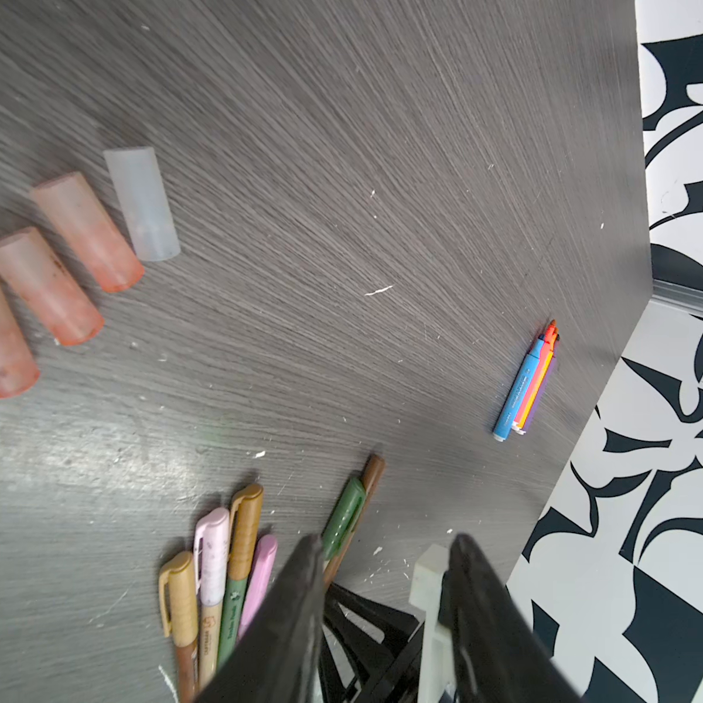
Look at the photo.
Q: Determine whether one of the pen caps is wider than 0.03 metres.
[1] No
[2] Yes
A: [1] No
